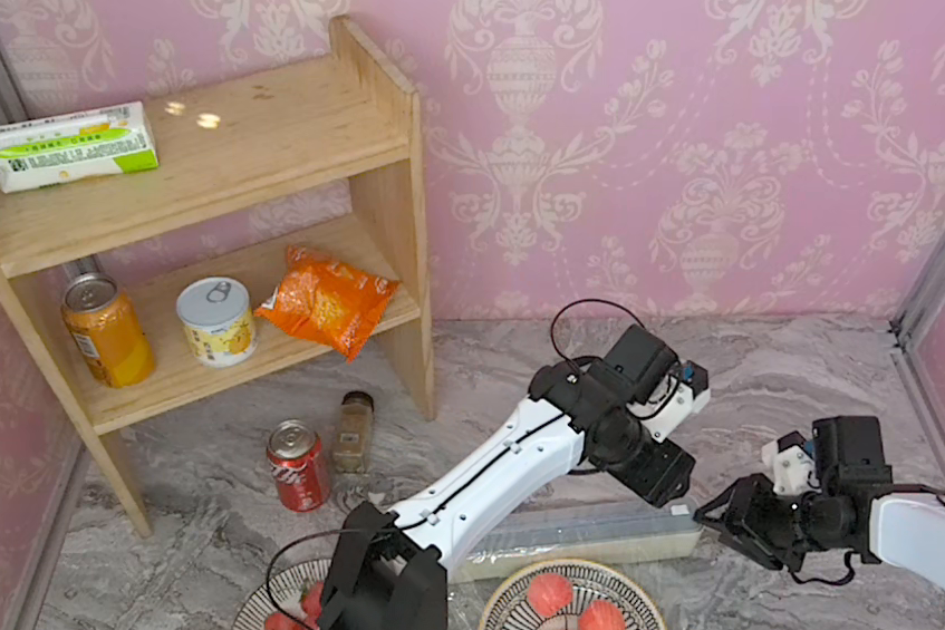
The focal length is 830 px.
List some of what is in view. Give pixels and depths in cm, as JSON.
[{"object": "orange snack bag", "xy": [318, 298], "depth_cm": 89.0}, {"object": "green white carton box", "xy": [97, 142], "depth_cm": 72.3}, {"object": "white yellow tin can", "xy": [215, 311], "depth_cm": 87.0}, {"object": "orange drink can", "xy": [102, 318], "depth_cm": 79.7}, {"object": "red cola can", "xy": [297, 457], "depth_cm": 95.2}, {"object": "wooden two-tier shelf", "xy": [277, 233], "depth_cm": 112.8}]
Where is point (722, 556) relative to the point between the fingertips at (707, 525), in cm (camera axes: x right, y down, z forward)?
2.5, 4.1, 2.6
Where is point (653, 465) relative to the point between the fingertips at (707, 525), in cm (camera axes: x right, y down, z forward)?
-8.6, -7.7, -10.2
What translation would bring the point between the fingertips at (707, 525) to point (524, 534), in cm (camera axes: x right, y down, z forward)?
-21.4, 0.6, -2.7
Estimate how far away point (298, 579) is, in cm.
93.9
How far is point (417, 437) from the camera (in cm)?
110.9
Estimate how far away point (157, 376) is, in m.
0.89
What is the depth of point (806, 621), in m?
0.94
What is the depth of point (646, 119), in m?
1.00
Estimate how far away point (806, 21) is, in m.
0.91
